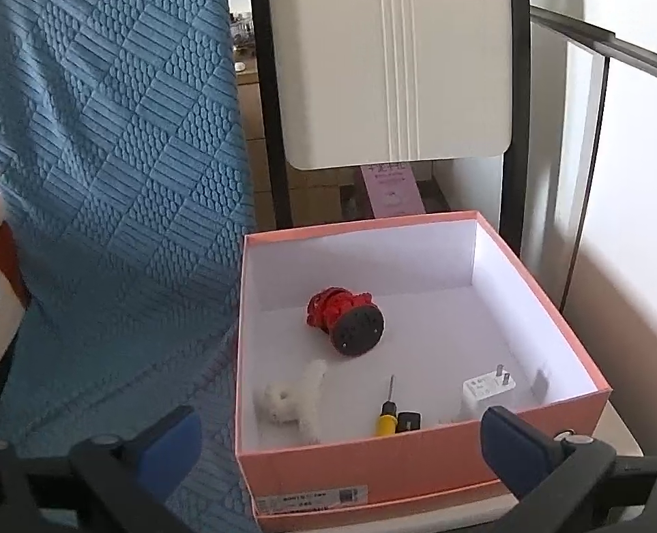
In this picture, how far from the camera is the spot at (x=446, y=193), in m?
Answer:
1.364 m
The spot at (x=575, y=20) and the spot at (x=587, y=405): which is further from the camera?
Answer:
the spot at (x=575, y=20)
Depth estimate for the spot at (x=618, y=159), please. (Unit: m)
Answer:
0.491 m
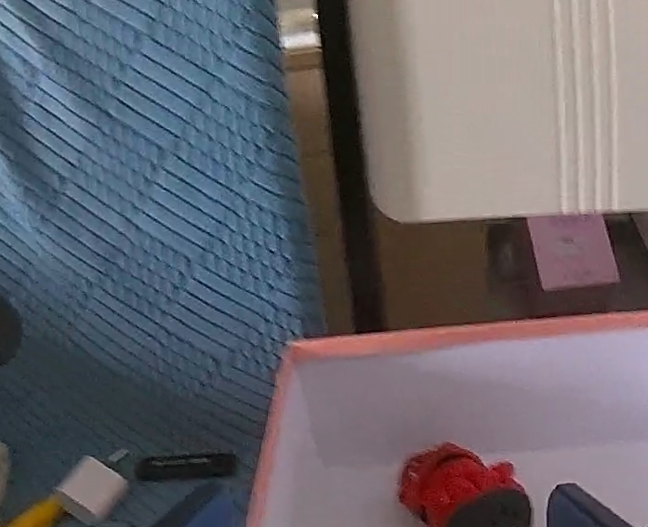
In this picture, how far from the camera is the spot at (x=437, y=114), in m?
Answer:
0.412 m
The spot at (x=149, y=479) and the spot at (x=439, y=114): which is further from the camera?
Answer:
the spot at (x=149, y=479)
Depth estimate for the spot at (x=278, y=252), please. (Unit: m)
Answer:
0.462 m
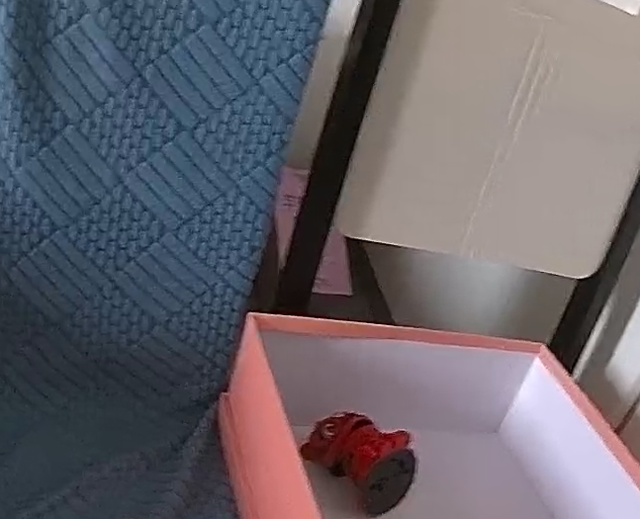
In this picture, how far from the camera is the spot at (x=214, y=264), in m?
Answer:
0.592 m
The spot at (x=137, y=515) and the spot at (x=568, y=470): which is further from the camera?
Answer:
the spot at (x=568, y=470)
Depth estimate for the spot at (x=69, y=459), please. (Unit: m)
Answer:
0.545 m
